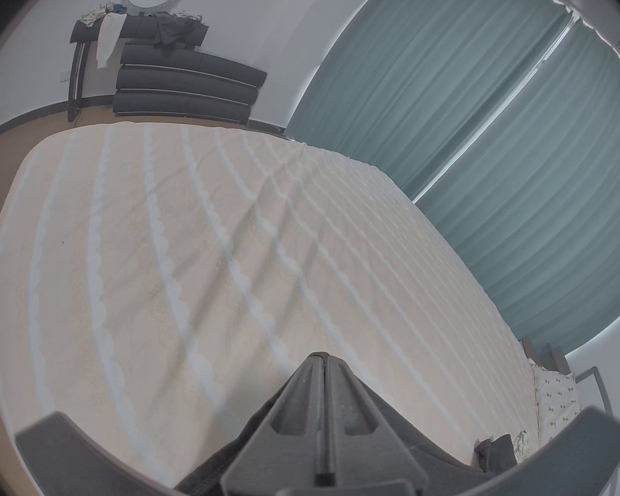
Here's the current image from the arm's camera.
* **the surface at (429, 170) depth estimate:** 1.181 m
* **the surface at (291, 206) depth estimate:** 0.356 m
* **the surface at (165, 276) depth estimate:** 0.173 m
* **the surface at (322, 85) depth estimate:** 1.536 m
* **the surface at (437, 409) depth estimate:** 0.205 m
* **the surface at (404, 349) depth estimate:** 0.261 m
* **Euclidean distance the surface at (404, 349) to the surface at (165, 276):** 0.340 m
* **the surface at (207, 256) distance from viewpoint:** 0.210 m
